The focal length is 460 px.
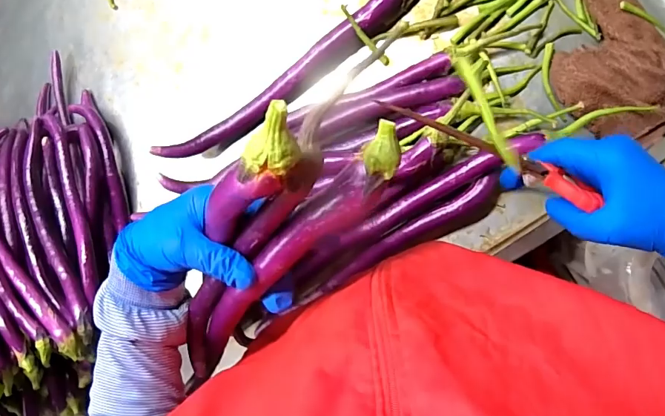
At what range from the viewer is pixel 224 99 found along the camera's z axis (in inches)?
20.68

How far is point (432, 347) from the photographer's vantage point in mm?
230

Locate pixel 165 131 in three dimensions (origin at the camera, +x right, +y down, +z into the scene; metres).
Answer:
(-0.212, -0.099, 0.547)

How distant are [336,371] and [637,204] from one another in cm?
21.1

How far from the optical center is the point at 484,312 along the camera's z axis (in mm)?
265

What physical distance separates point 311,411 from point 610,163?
231 mm

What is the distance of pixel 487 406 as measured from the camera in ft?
0.621

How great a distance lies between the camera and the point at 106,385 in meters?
0.323

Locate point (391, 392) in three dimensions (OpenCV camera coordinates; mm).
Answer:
(30, 94, 218)

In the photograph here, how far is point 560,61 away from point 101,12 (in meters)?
0.604

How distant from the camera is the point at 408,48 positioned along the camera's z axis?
46.9cm

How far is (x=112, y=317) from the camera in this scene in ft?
1.053

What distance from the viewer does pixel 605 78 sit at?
380mm

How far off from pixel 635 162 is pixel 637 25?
0.246 m

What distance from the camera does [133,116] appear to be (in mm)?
555

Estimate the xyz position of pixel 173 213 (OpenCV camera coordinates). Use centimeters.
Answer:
(-11.3, 0.3, 31.1)
